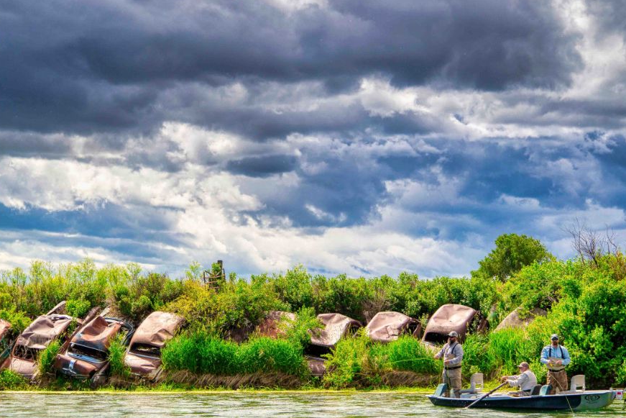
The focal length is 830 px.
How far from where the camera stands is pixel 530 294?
103ft

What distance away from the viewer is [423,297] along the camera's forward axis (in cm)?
3468

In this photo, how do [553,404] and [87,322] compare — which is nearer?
[553,404]

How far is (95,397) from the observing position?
2665 cm

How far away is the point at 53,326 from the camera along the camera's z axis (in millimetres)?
30426

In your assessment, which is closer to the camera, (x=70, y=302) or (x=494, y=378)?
(x=494, y=378)

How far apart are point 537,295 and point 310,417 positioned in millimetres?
14000

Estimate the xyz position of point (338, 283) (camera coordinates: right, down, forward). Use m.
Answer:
(1.07, 3.20, 35.51)

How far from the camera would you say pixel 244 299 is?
1286 inches

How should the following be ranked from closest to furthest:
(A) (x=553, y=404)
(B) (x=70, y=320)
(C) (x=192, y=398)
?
(A) (x=553, y=404), (C) (x=192, y=398), (B) (x=70, y=320)

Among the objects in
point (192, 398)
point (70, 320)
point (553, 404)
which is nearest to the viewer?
point (553, 404)

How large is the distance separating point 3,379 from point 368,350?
517 inches

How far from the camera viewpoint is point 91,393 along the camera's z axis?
1103 inches

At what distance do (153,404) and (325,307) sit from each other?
12.3 metres

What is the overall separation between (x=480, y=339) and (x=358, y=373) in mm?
4607

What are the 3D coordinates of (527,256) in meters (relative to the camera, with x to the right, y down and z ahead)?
(16.55, 3.68, 64.71)

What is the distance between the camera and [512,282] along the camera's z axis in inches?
1342

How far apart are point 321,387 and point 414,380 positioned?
3.30 m

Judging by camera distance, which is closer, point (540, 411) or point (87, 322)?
point (540, 411)

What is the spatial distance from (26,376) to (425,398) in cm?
1431

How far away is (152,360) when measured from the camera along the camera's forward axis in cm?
2974

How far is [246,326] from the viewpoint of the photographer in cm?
3247

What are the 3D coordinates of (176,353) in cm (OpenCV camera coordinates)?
(-487, 516, 2945)
